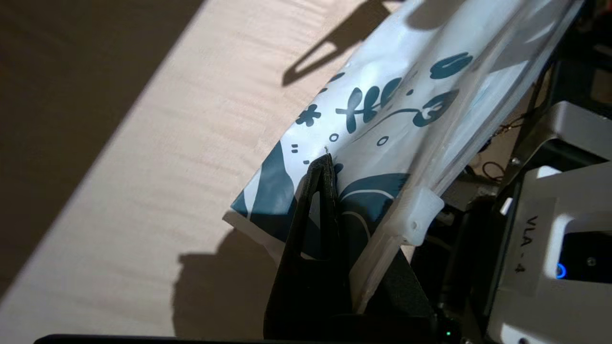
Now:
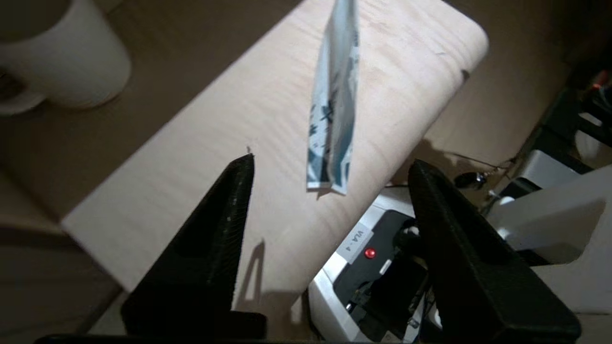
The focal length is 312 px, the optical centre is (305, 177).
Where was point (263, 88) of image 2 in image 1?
[217, 120]
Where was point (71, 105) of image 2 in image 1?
out of view
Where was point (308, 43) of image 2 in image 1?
[265, 30]
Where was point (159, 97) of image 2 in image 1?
[34, 182]
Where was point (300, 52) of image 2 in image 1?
[258, 47]
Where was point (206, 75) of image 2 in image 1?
[111, 120]
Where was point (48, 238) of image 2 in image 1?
out of view
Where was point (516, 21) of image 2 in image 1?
out of view
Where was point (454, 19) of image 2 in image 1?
out of view
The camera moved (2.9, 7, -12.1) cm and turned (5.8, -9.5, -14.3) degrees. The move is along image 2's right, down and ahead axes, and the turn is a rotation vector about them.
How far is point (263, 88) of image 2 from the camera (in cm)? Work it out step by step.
In image 1: (217, 120)
Lens distortion: small
Corrected for the turn = (217, 120) rotated by (-5.8, 9.5, 14.3) degrees = (283, 140)
Disparity in y = 140 − 88 = 52 px
Pixels from centre = 140 − 177 = -37 px
Depth = (focal length × move down − pixels from centre × move ahead) / disparity = (312 × 7 − (-37) × (-12.1)) / 52 = (2184 − 447.7) / 52 = 1736.3 / 52 = 33.4 cm
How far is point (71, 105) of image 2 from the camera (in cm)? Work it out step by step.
In image 1: out of view, so can't triangulate
Depth ≈ 30.4 cm
